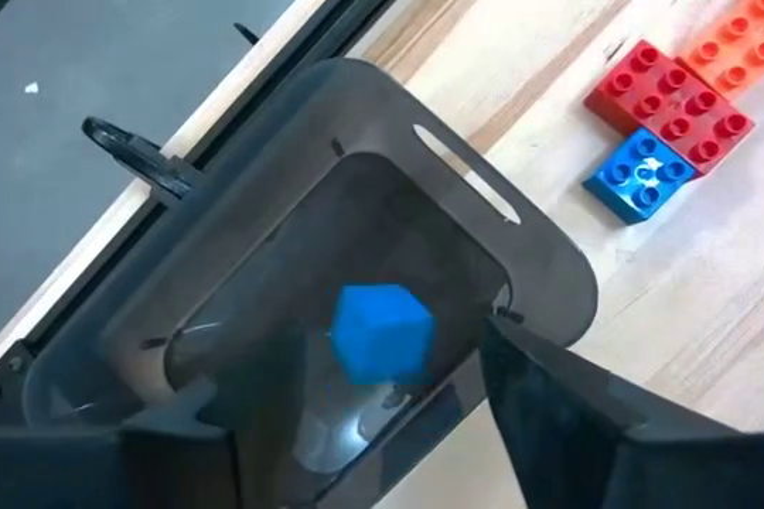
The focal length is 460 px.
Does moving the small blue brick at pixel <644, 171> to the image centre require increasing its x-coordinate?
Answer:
No.
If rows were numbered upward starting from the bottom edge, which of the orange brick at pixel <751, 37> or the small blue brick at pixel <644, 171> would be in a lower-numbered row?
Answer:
The small blue brick.
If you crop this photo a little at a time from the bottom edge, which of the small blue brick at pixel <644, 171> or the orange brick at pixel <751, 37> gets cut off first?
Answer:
The small blue brick.
